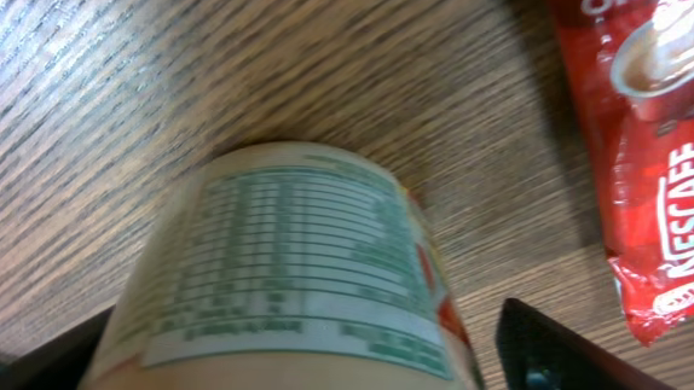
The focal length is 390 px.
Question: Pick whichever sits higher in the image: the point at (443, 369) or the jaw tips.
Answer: the jaw tips

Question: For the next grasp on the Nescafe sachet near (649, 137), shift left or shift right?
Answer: right

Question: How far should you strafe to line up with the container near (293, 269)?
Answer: 0.004 meters left

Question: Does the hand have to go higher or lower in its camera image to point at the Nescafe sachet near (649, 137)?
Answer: up

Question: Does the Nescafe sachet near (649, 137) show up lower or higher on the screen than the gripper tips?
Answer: higher

